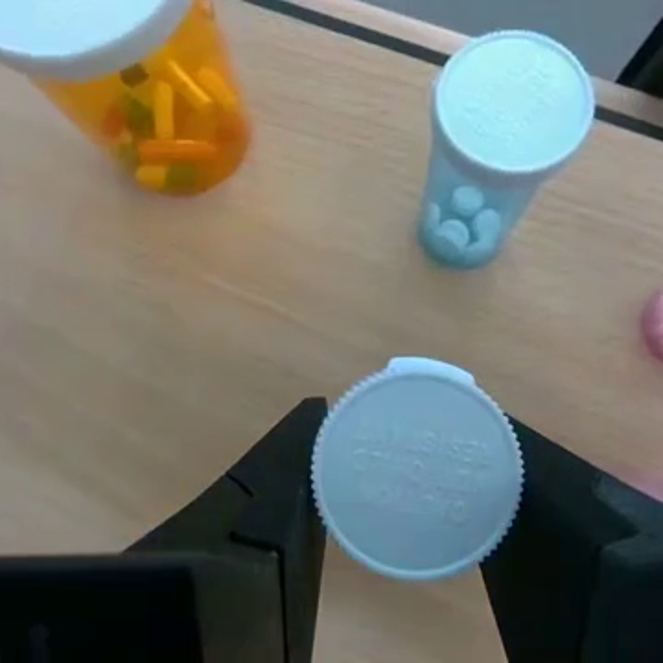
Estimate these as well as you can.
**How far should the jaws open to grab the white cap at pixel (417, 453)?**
Looks like 26 mm.

